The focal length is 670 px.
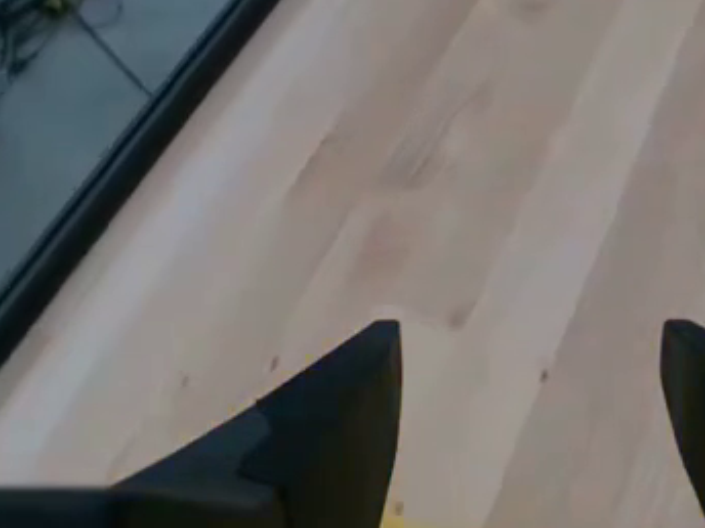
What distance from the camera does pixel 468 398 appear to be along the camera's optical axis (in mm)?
297

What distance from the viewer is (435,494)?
283mm

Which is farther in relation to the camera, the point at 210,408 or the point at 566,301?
the point at 210,408

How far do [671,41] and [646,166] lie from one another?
88 millimetres

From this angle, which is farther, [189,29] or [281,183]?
[189,29]

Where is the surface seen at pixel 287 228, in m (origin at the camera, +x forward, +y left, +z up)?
(0.390, 0.035, 0.021)

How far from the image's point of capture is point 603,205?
31.4 centimetres

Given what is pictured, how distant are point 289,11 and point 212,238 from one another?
191mm

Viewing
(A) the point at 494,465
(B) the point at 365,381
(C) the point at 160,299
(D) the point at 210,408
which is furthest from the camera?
(C) the point at 160,299

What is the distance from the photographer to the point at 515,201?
33.6cm

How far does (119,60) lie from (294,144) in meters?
1.91

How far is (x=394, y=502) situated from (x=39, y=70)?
7.707 ft

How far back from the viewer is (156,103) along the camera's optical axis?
1.545ft

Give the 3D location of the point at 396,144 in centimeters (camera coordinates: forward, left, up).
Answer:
(38.7, -2.7, 7.0)

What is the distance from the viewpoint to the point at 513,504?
0.877 ft

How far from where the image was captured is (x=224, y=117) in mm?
461

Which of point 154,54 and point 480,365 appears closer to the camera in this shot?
point 480,365

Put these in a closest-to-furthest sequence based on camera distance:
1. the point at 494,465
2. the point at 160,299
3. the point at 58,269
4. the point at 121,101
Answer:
the point at 494,465 → the point at 160,299 → the point at 58,269 → the point at 121,101

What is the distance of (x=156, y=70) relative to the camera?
2028mm

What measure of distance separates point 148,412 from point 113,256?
0.11 meters

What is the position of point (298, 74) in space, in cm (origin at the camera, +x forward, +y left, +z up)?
(45.3, 3.5, 12.7)

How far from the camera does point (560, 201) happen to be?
324 mm

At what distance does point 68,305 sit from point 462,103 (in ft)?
0.86
